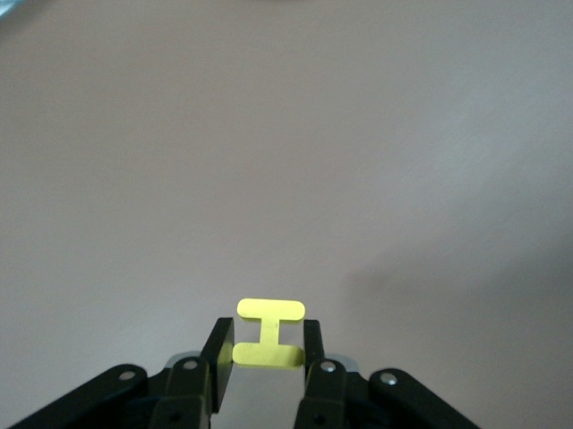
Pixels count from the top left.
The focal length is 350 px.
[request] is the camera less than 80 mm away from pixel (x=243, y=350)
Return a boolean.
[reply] false
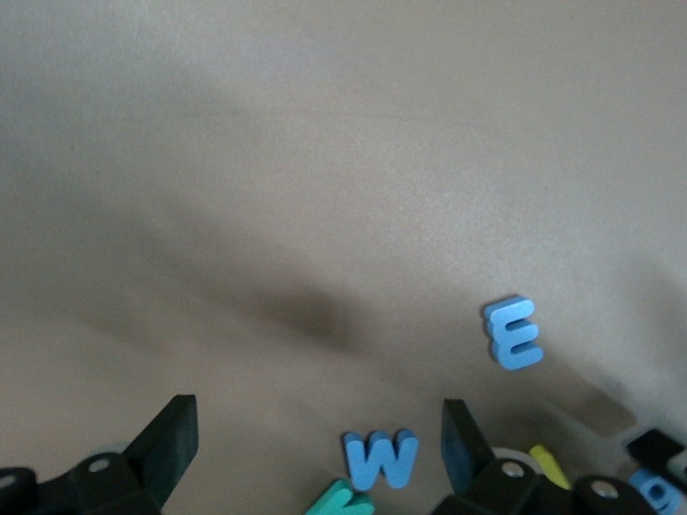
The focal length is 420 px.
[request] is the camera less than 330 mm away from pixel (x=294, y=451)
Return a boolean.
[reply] true
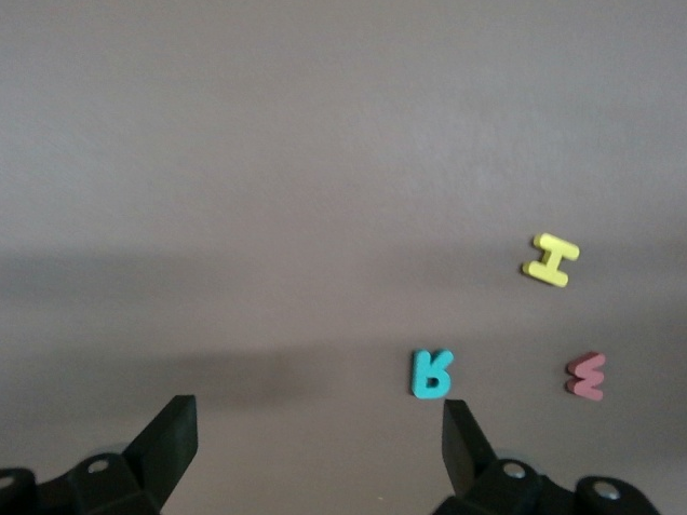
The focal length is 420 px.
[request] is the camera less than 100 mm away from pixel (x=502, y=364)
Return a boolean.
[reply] false
